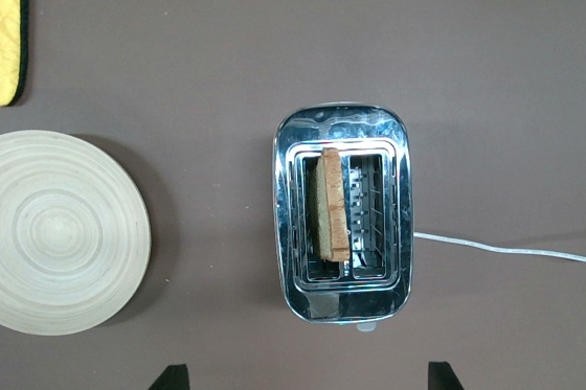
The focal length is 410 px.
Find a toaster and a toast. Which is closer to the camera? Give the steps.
Toaster: at (343, 303), depth ≈ 46.2 cm
Toast: at (332, 204), depth ≈ 40.3 cm
Compare the depths: 40.3 < 46.2
Closer to the camera: toast
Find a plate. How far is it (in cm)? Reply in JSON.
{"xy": [65, 233], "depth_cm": 61.3}
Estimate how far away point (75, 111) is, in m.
0.605
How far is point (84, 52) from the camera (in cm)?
59.4
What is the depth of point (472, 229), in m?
0.643
